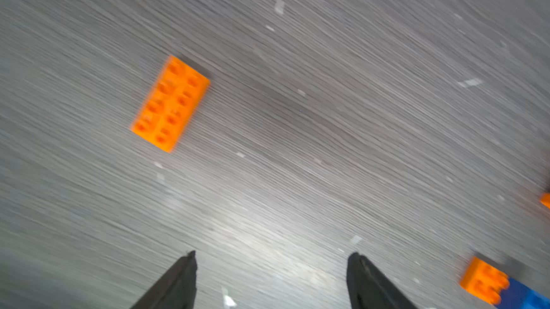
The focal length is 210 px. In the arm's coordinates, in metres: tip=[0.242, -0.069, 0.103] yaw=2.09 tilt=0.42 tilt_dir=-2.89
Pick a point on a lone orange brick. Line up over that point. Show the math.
Lone orange brick: at (170, 103)
Going straight down, the gripper lands at: (255, 203)
Error right in the image: about -0.066 m
Error up in the image: about 0.079 m
Image right, in the arm's axes = (cos(yaw), sin(yaw)) = (cos(2.09), sin(2.09)) = (-0.496, 0.868)
Image up, in the arm's axes = (-sin(yaw), cos(yaw)) = (-0.868, -0.496)
Move = error right * image right + error up * image up = -0.066 * (-0.496, 0.868) + 0.079 * (-0.868, -0.496) = (-0.036, -0.096) m
Goal = tip + move = (0.242, -0.069) + (-0.036, -0.096) = (0.206, -0.165) m
Distance to move = sqrt((-0.036)^2 + (-0.096)^2) = 0.103 m
Lined up to begin with (within 0.02 m)? 0.103 >= 0.02, so no
